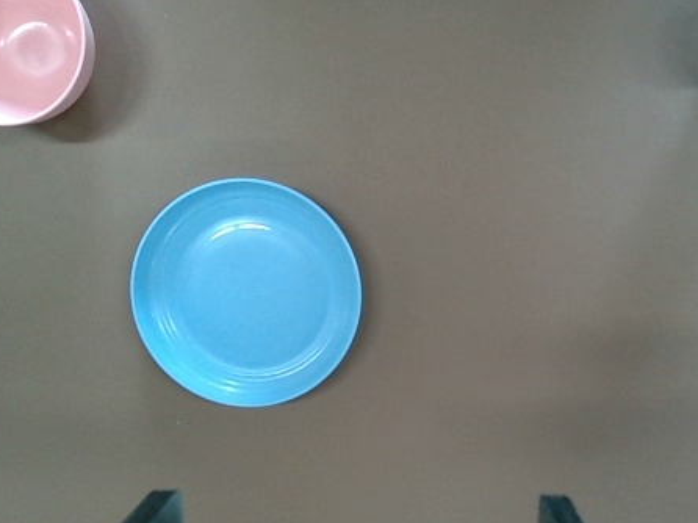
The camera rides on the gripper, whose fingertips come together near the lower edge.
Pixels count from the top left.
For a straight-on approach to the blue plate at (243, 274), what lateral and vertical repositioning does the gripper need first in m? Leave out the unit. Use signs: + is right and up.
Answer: -0.13, +0.03
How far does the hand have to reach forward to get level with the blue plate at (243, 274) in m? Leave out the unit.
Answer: 0.38
